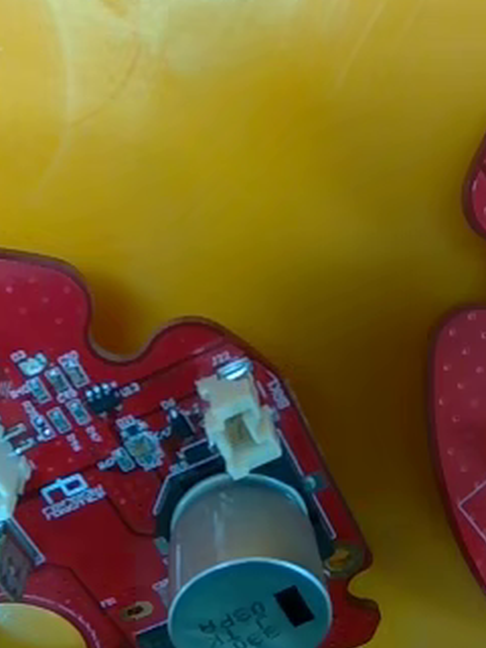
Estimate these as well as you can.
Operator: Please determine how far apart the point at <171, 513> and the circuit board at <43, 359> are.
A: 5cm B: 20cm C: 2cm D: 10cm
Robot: C
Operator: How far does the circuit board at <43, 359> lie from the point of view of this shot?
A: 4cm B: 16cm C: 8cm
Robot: C
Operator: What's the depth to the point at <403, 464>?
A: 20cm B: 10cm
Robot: B
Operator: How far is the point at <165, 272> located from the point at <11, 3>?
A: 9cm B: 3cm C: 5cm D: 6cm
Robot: B
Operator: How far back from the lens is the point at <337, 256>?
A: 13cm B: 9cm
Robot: B
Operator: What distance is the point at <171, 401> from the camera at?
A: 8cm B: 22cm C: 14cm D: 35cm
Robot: A
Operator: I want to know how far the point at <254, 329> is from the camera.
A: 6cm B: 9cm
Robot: B
